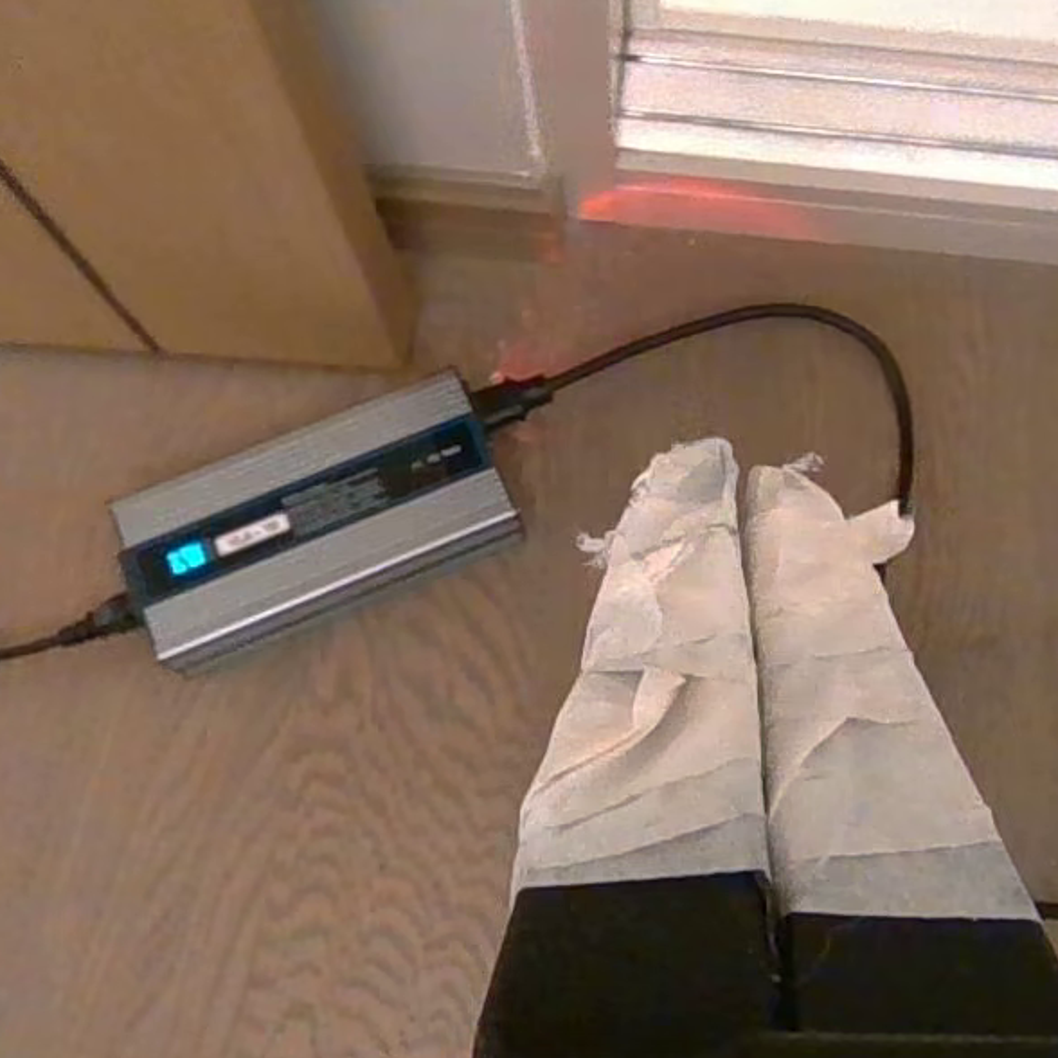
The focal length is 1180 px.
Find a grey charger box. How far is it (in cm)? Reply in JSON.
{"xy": [353, 506], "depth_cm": 71.1}
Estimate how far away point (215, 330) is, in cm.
73.5
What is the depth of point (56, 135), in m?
0.549
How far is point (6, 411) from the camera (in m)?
0.786
